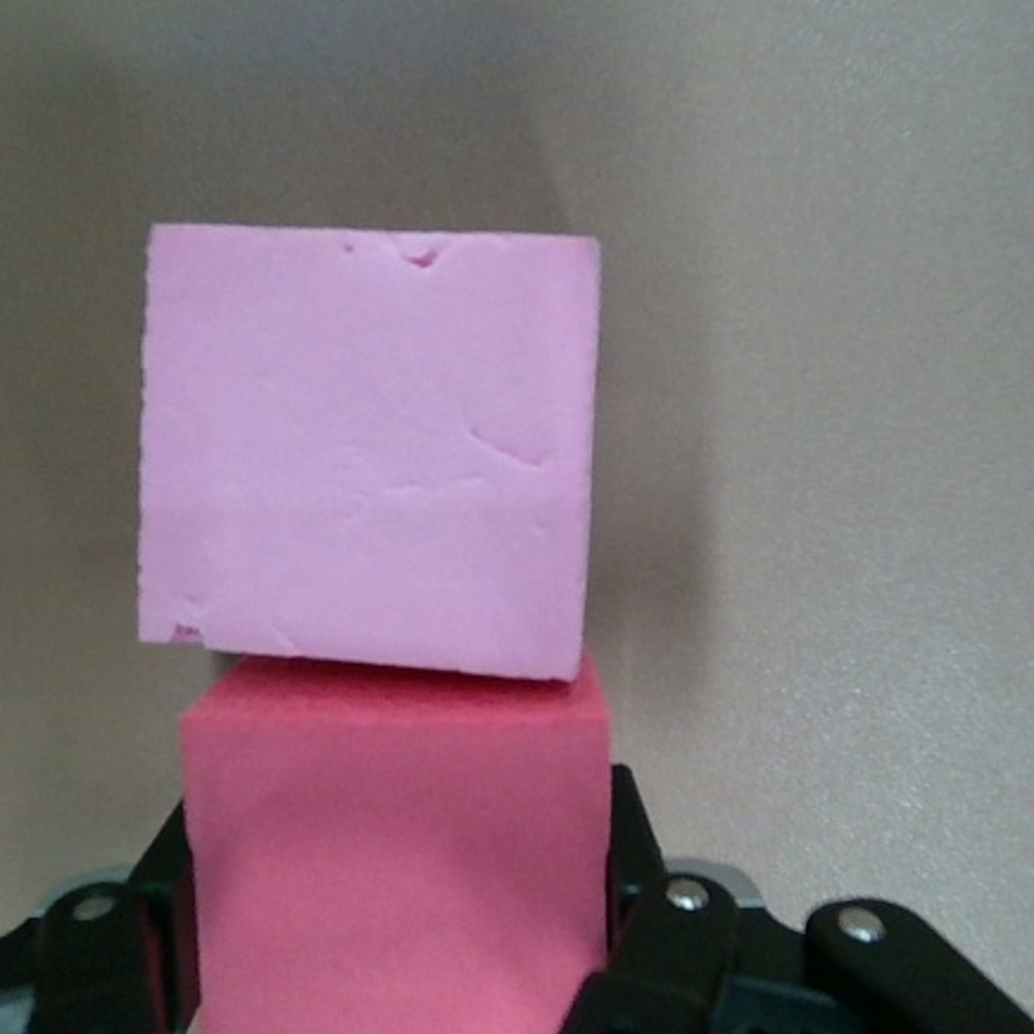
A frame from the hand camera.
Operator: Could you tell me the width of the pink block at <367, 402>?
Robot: 2.5 inches
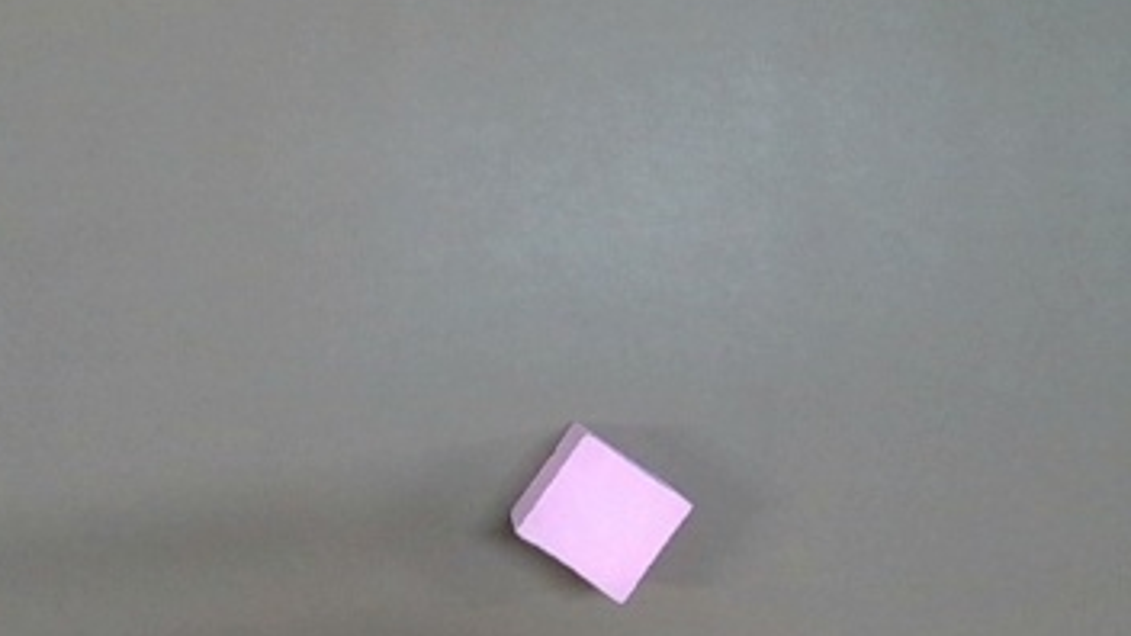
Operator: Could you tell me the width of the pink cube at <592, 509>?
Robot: 2.7 inches
